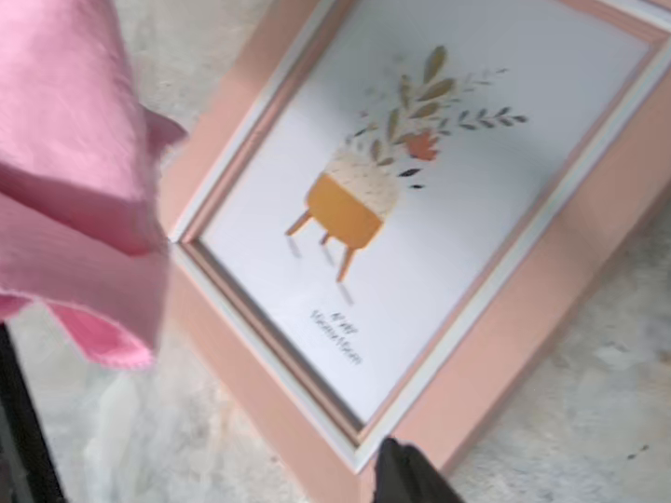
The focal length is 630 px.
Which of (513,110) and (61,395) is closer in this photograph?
(513,110)

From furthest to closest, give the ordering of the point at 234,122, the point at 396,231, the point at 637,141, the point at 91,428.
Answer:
the point at 91,428
the point at 234,122
the point at 396,231
the point at 637,141

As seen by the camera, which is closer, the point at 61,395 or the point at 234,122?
the point at 234,122

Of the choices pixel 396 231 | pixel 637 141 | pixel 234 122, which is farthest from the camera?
pixel 234 122

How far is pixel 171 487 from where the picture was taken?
0.268 metres

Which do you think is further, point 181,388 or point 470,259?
point 181,388

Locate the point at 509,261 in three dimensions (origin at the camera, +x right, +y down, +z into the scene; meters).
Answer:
(0.049, 0.001, 0.215)

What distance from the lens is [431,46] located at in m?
0.227

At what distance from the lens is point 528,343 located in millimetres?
210

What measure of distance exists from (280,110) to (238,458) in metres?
0.126

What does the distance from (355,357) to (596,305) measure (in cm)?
7.3

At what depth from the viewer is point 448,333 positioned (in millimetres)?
221

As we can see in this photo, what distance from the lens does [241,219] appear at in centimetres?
25.2

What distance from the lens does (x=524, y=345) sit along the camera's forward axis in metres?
0.211

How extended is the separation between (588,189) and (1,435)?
27.6 cm

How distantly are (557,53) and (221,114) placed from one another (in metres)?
0.122

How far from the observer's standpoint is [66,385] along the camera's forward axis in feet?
0.963

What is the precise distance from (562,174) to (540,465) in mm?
79

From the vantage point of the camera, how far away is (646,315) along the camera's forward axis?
0.675ft

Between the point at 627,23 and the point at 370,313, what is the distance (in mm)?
114

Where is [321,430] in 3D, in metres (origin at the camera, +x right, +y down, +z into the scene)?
(-0.008, 0.056, 0.238)

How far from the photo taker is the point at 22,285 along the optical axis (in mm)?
122

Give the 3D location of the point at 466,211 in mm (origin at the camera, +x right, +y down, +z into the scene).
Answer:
(39, -14, 221)
